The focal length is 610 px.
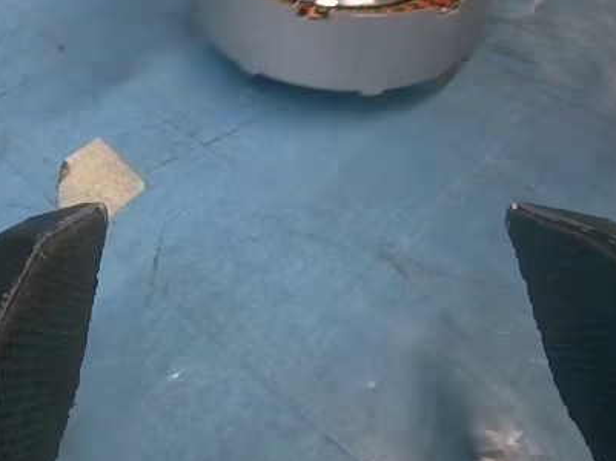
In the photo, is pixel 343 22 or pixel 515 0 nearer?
pixel 343 22

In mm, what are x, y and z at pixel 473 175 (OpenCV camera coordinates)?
(45, -15, 171)

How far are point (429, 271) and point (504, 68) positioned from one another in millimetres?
91

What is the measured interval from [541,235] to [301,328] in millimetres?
59

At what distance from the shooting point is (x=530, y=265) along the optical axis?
0.335 feet

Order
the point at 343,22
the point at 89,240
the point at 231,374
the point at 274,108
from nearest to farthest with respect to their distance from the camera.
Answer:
1. the point at 89,240
2. the point at 231,374
3. the point at 343,22
4. the point at 274,108

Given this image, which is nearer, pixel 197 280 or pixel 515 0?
pixel 197 280

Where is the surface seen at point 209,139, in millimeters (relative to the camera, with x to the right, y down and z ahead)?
(-29, -27, 178)

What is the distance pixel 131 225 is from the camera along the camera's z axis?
0.16 m

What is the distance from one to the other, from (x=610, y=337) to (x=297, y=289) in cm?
7.6

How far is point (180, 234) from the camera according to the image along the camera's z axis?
0.508 feet

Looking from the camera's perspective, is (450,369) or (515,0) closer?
(450,369)

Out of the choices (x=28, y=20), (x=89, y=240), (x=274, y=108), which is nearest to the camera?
(x=89, y=240)

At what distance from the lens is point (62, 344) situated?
0.08 meters

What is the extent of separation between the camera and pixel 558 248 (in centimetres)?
9.2

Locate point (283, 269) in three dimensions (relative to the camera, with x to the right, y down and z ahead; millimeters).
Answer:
(-6, 9, 149)

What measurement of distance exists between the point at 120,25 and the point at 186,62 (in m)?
0.04

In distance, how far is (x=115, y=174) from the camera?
0.543ft

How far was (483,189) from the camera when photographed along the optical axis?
16.8cm

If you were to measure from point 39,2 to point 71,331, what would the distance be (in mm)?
188

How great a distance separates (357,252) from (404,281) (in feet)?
0.04

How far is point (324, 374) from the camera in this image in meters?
0.13

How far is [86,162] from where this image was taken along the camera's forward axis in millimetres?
167
